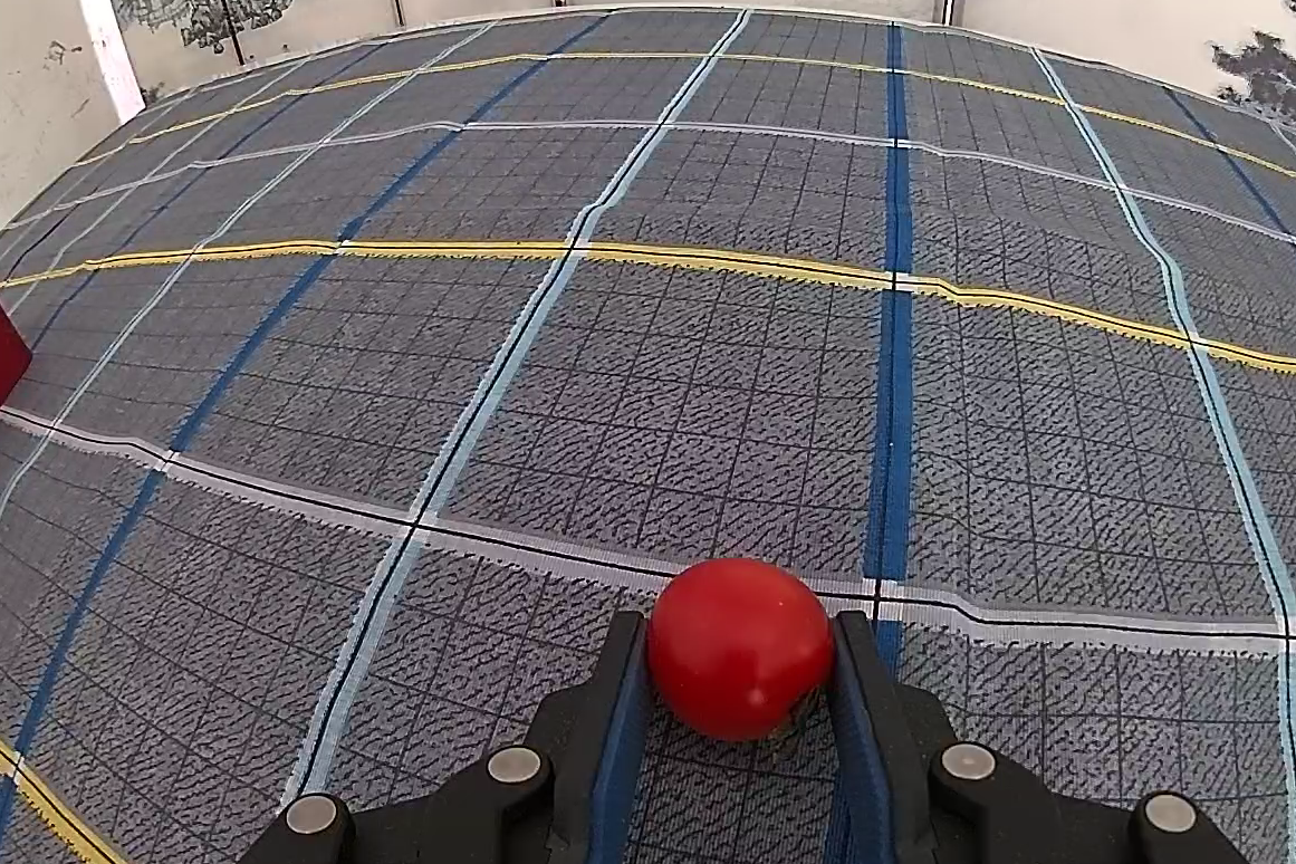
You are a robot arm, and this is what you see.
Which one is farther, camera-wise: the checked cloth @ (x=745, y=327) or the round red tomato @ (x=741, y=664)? the checked cloth
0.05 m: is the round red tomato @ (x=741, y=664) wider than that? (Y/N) N
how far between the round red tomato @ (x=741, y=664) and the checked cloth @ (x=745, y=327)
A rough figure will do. 11 cm
